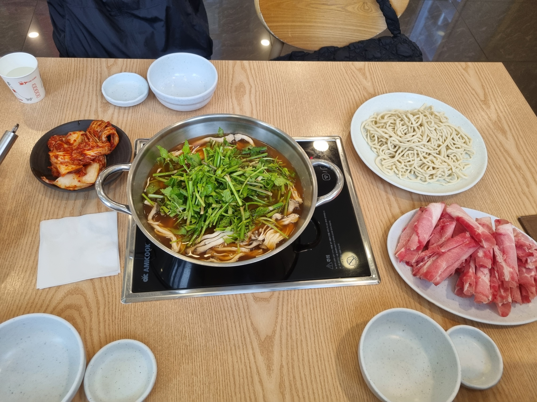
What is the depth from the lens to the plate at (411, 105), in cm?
84.3
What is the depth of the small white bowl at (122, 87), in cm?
83.3
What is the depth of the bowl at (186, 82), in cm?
83.6
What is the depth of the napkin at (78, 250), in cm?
64.7
